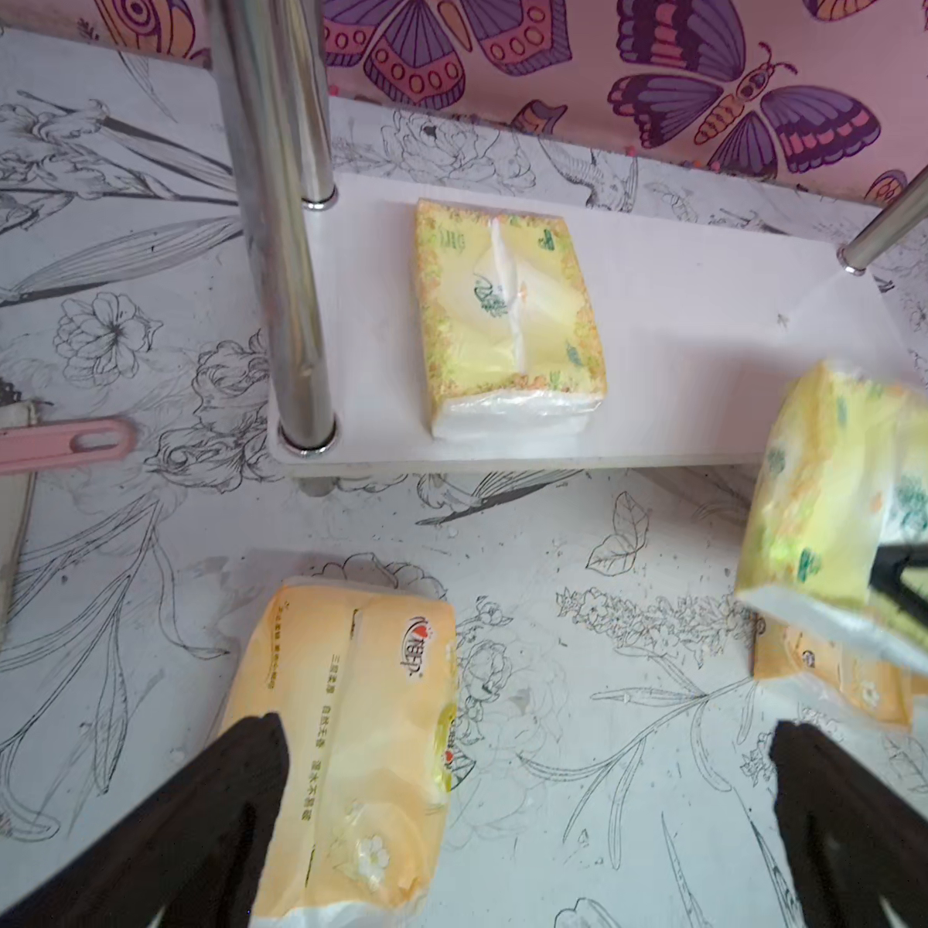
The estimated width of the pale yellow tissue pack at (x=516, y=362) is 3.8in.
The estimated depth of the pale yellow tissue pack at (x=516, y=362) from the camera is 10.6in.
